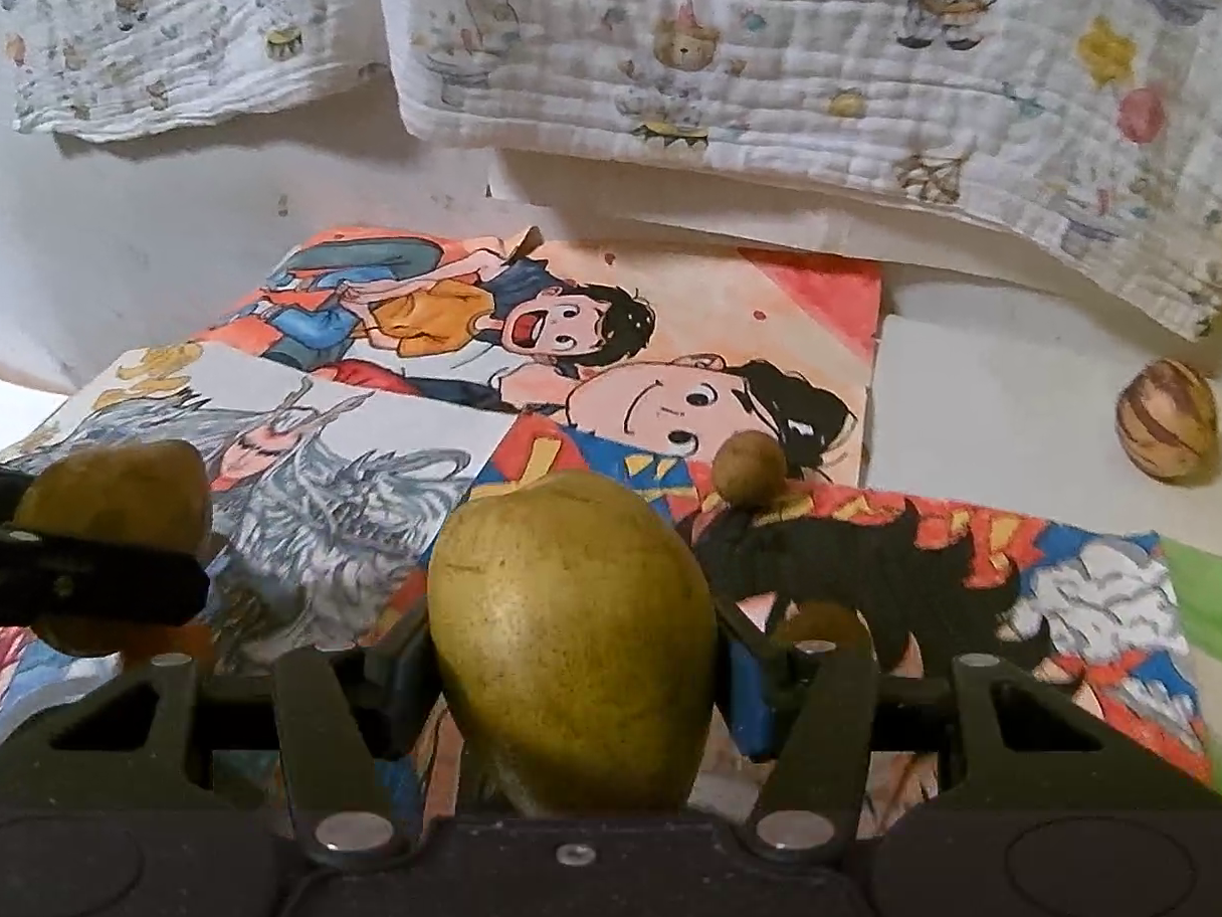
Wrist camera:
(1) With y growing downward, would a filter keeping objects whose y is smaller than the y of the yellow-green pear seen at 574,647 keep the small round brown fruit seen at 752,466?
Solution: Yes
(2) Towing the yellow-green pear seen at 574,647 and the small round brown fruit seen at 752,466 away from the lens together, is the yellow-green pear seen at 574,647 the trailing one?
Solution: Yes
